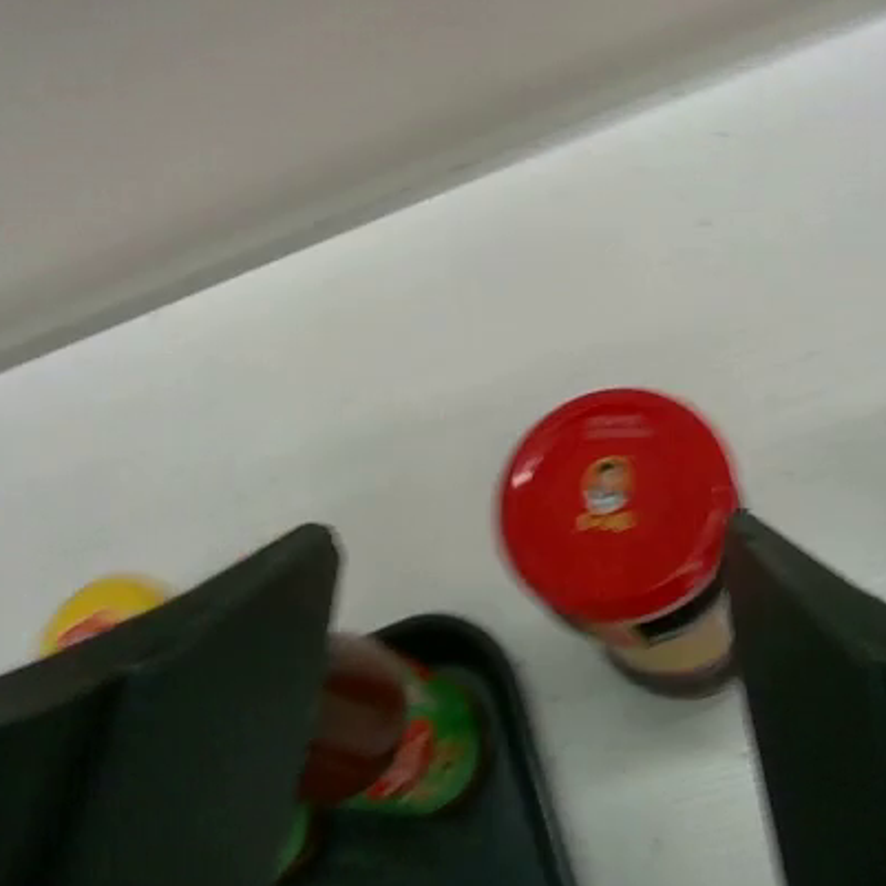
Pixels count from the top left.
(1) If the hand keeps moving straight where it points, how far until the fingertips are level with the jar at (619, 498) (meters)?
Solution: 0.052 meters
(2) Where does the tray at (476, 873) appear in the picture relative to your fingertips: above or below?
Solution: below
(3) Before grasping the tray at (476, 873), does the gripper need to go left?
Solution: yes
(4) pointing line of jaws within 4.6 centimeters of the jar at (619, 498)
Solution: no
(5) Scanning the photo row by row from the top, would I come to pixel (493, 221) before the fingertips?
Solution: yes
